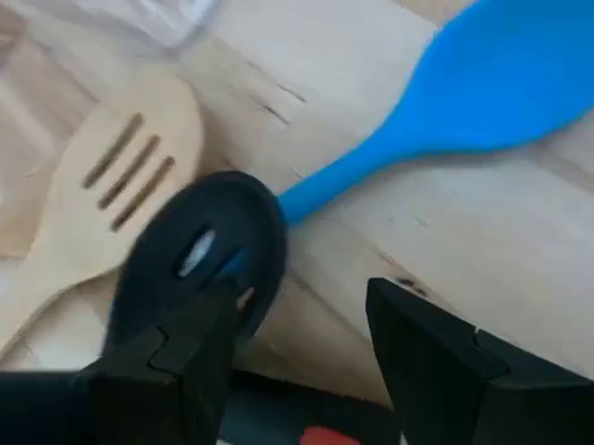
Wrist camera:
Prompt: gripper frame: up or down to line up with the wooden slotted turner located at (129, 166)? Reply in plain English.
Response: To aim directly at the wooden slotted turner located at (129, 166), the end effector must shift, in its own frame, up.

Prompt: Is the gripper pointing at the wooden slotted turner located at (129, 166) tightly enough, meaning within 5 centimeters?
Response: No.

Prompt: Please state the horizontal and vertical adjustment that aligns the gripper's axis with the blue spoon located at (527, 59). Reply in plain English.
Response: In the gripper's frame, pointing the fingers straight at the blue spoon located at (527, 59) calls for a shift of 6.1 centimeters to the right and 5.9 centimeters up.

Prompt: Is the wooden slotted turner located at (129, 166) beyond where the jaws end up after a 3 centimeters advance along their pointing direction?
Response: Yes.

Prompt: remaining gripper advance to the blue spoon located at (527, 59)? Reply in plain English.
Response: The forward distance from the fingertips along the approach axis to the blue spoon located at (527, 59) is 2.1 centimeters.

